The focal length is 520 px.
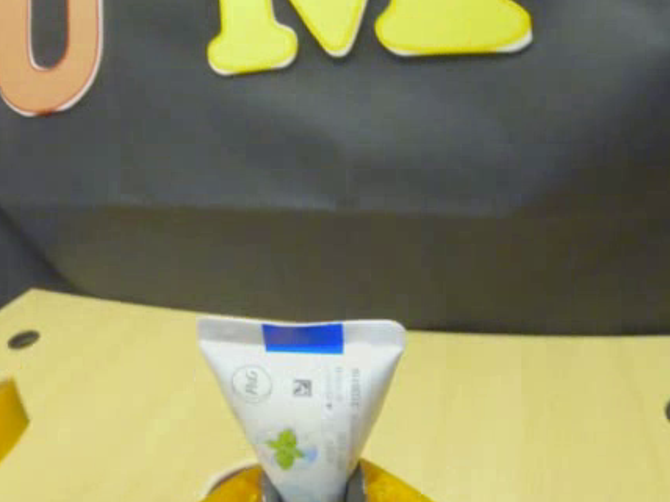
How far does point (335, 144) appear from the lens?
0.51 meters

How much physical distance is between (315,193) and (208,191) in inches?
5.18

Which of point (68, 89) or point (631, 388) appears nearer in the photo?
point (631, 388)

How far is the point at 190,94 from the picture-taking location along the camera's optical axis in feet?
1.80

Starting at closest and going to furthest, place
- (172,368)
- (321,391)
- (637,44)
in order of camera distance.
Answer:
(321,391) < (637,44) < (172,368)

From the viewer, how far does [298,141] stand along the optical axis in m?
0.53

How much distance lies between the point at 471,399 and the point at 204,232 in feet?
1.21

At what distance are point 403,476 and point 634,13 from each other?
0.50 m

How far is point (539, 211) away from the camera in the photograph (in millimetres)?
468

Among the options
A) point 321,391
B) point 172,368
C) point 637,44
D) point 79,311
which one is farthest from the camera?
point 79,311

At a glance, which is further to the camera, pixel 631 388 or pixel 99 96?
pixel 99 96

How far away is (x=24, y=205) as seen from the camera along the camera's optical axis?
2.116ft

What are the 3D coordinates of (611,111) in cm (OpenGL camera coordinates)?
(25.7, 14.6, -40.0)

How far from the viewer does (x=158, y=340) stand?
57.1cm

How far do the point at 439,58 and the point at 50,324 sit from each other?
0.62 m

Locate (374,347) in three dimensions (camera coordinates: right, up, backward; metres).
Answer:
(0.009, -0.026, -0.114)

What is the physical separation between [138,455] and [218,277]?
280 millimetres

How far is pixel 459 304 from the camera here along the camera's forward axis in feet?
1.77

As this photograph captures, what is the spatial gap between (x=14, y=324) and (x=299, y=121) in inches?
20.39

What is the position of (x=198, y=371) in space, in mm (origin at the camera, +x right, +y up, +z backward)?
(-146, -147, -511)

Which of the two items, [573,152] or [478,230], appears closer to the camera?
[573,152]

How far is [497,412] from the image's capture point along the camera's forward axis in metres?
0.42

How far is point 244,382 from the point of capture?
0.368ft
